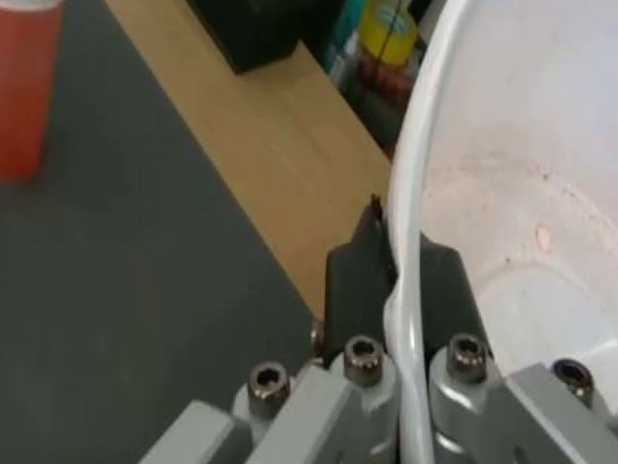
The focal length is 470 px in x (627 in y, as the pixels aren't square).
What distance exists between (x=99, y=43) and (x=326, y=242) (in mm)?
330

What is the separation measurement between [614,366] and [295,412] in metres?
0.180

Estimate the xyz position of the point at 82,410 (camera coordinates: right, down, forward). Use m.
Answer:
(-0.191, 0.114, 0.411)

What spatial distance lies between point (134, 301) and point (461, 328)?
16.50 inches

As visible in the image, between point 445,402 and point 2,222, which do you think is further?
point 2,222

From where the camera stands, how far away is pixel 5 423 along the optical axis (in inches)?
15.16

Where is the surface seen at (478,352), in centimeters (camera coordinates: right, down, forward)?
(3.5, 1.9, 9.5)

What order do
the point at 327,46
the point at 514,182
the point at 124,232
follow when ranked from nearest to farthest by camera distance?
1. the point at 514,182
2. the point at 124,232
3. the point at 327,46

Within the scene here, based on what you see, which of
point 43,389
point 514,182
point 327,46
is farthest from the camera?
point 327,46

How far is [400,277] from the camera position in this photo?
10.9 centimetres

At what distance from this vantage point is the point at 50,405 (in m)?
0.403

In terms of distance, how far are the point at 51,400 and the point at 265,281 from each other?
0.224m

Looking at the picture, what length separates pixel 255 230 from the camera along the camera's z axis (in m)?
0.567

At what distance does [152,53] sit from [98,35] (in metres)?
0.062

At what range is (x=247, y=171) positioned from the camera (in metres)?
0.603

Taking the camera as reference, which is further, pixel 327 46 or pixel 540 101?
pixel 327 46

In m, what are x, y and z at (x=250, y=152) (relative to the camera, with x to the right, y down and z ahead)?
(-0.076, -0.078, 0.621)

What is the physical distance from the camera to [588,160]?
0.201 meters

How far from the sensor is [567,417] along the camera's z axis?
0.231ft

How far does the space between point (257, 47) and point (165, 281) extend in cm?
29.2

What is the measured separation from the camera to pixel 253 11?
620 millimetres

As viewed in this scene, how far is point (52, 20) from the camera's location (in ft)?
1.212

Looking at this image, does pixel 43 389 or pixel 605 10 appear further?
pixel 43 389
